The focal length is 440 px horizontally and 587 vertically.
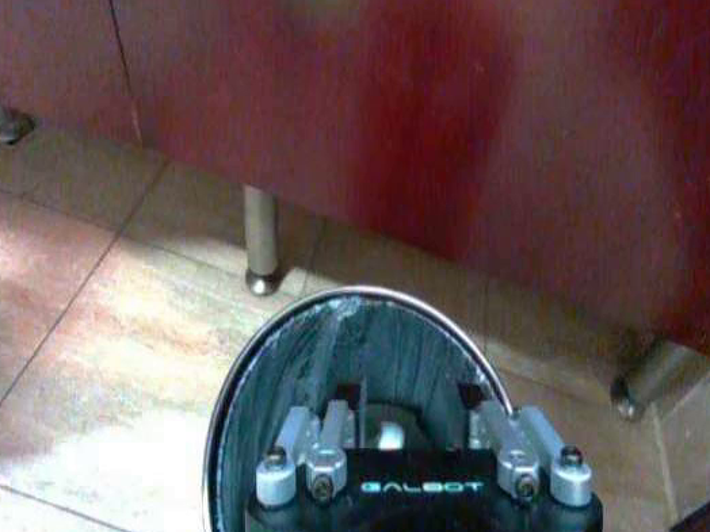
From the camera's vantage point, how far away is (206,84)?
0.488 meters

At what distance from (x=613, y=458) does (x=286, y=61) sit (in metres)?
0.606

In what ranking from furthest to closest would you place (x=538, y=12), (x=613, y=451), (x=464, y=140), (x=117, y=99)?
(x=613, y=451) > (x=117, y=99) > (x=464, y=140) > (x=538, y=12)

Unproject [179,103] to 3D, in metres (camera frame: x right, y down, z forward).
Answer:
(-0.198, -0.138, 0.511)

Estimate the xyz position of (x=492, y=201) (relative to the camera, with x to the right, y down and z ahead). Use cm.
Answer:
(15.0, -5.3, 47.0)

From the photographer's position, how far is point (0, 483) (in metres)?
0.531

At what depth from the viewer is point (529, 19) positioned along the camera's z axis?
36.2 cm

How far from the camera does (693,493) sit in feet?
1.823

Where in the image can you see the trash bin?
[287, 371]

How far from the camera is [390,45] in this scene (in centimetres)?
40.8

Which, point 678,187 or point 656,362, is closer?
point 678,187

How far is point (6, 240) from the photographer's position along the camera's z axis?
0.709 meters

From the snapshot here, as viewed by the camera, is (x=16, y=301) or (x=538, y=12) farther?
(x=16, y=301)

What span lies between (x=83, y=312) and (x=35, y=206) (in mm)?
200

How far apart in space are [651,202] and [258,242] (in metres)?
0.504

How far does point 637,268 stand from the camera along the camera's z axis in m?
0.466

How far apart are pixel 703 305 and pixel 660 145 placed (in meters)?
0.178

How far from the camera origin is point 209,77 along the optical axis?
1.578 feet
